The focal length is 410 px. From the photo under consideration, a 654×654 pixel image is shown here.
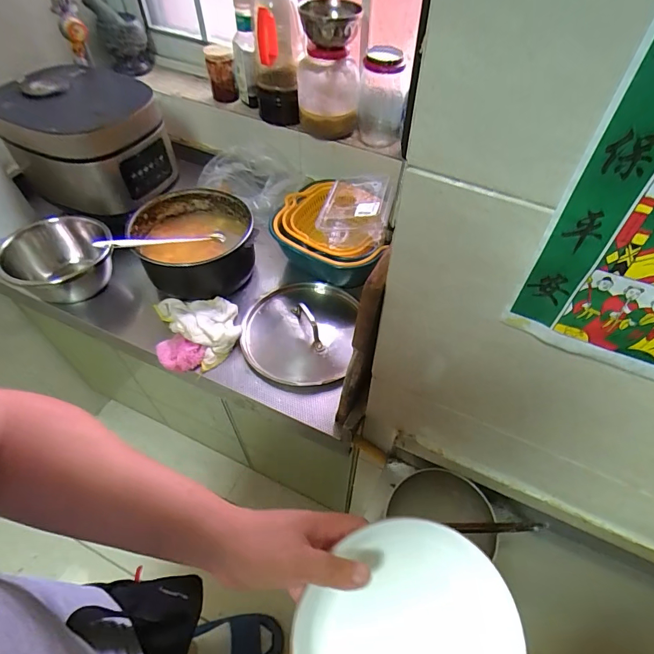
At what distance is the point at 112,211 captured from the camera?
92.9 centimetres

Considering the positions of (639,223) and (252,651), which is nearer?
(639,223)

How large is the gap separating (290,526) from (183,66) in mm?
1136

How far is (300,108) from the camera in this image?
911 millimetres

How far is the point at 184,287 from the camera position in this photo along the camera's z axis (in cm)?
82.0

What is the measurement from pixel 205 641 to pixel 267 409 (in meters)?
0.760

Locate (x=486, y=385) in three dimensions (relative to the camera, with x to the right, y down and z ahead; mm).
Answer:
(177, 65, 446)

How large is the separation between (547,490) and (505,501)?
0.224ft

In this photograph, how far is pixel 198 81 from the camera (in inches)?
40.90

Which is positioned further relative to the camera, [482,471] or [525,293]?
[482,471]

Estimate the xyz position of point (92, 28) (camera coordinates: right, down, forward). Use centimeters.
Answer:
(-53.7, -68.5, 101.5)

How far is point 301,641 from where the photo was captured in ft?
1.011

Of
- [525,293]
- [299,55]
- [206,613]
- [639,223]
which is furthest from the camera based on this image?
[206,613]

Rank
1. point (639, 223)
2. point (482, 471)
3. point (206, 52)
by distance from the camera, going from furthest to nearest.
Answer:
point (206, 52) > point (482, 471) > point (639, 223)

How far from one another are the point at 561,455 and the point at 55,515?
1.700 ft

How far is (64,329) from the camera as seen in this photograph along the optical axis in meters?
1.198

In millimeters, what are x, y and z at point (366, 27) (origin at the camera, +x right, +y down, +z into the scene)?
(86, -629, 899)

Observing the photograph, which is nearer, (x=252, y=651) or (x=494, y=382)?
(x=494, y=382)

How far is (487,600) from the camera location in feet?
1.034

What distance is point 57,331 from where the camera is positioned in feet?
3.939

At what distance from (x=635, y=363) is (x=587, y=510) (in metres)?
0.308

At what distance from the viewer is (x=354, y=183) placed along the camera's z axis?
2.682ft

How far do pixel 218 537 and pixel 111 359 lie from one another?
1097 mm
